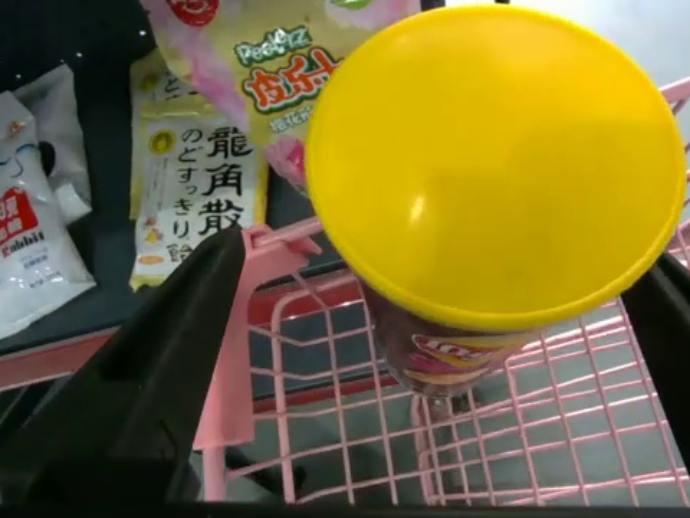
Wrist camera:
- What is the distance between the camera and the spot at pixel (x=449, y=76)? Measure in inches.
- 3 inches
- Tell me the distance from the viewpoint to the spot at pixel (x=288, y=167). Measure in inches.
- 15 inches
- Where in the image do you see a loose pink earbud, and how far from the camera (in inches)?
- Can't see any loose pink earbud
